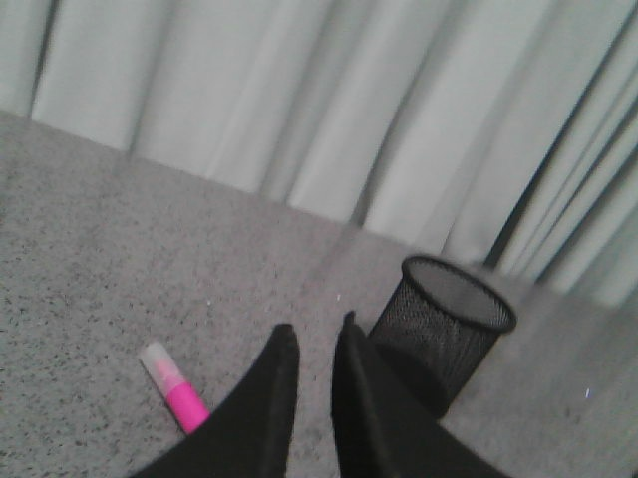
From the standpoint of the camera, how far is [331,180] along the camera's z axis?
0.618 meters

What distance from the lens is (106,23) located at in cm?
48.4

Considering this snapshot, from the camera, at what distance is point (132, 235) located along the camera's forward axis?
0.418 meters

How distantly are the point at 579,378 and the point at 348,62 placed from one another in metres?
0.435

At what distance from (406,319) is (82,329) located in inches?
8.37

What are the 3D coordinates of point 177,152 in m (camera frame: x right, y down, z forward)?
(-0.167, -0.078, 0.582)

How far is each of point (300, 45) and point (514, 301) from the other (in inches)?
16.84

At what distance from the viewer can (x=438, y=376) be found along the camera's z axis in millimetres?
352

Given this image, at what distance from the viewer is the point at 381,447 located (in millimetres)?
67

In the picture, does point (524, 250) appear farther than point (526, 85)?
Yes

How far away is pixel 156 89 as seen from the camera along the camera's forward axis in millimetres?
555

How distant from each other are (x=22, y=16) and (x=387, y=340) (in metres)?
0.452

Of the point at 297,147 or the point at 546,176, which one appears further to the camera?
the point at 546,176

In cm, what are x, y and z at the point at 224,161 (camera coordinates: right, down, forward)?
(-11.2, -6.8, 57.8)

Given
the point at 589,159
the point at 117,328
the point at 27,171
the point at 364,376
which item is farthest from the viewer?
the point at 589,159

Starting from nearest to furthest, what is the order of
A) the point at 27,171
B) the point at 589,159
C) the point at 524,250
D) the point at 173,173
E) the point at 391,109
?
the point at 27,171
the point at 173,173
the point at 391,109
the point at 589,159
the point at 524,250

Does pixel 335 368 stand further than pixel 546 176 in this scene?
No

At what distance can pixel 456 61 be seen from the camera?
589 millimetres

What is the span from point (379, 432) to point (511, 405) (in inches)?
16.58

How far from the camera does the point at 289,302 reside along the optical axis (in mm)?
430

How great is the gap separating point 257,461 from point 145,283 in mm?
331

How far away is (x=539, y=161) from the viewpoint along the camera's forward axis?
2.304ft

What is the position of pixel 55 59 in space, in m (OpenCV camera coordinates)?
(-0.264, -0.160, 0.495)
